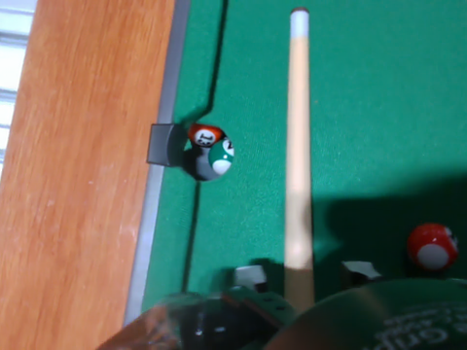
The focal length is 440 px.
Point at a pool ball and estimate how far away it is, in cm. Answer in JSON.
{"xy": [431, 246], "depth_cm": 22.8}
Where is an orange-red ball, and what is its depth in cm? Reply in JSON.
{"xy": [203, 133], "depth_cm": 28.7}
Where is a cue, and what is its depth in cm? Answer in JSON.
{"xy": [299, 146], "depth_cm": 25.6}
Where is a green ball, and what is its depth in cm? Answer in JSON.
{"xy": [219, 155], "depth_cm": 28.6}
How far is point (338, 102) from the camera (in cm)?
26.3
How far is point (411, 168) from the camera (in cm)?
25.6
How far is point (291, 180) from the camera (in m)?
0.254
